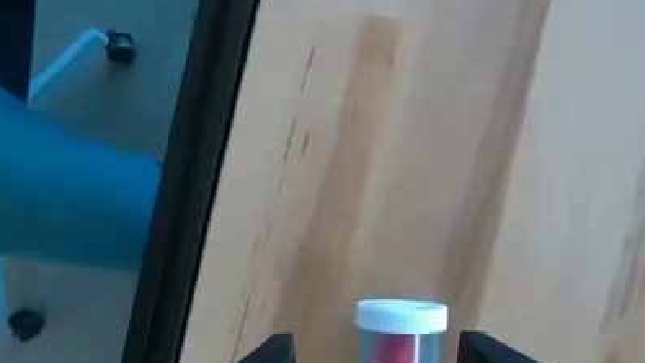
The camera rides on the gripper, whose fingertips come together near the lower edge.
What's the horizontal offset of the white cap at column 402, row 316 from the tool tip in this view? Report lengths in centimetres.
Right: 0.7 cm.

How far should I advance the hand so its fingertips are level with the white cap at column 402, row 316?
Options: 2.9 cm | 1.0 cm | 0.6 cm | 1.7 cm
2.9 cm

